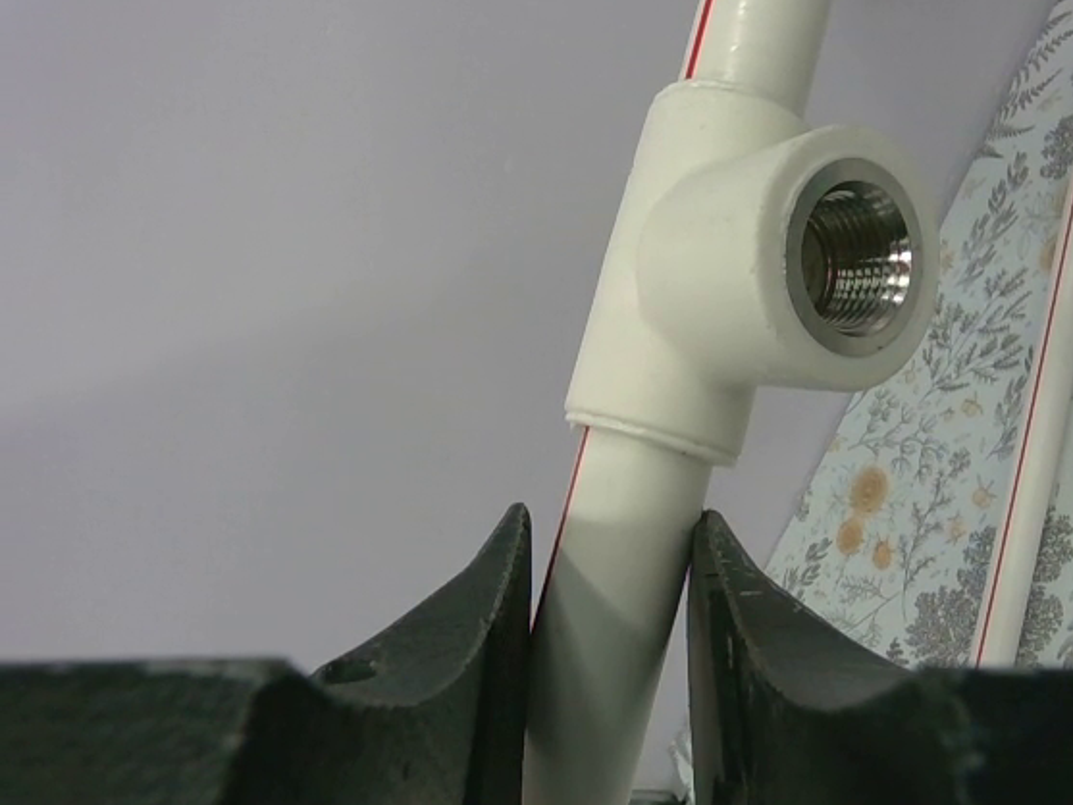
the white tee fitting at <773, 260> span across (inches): 2.2
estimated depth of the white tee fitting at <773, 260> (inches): 4.1
